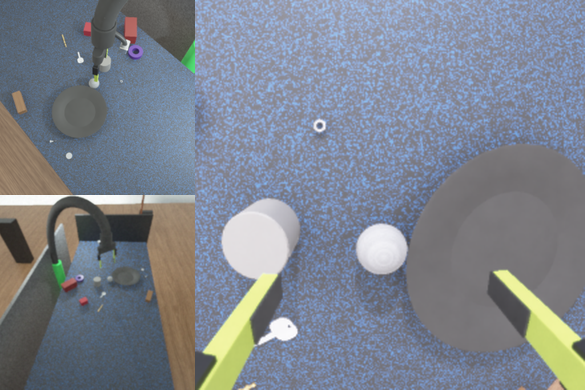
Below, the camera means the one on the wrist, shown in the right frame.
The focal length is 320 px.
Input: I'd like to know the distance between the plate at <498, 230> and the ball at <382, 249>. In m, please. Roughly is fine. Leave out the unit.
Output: 0.12
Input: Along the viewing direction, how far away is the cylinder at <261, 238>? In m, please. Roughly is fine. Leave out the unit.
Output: 0.22
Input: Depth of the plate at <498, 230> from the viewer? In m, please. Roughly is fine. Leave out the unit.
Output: 0.29
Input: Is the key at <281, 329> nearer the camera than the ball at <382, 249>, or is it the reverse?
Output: ball
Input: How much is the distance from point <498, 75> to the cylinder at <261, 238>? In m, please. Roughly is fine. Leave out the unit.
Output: 0.25
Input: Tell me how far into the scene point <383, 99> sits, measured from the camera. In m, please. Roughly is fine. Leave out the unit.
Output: 0.26
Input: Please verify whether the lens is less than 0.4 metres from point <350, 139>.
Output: yes
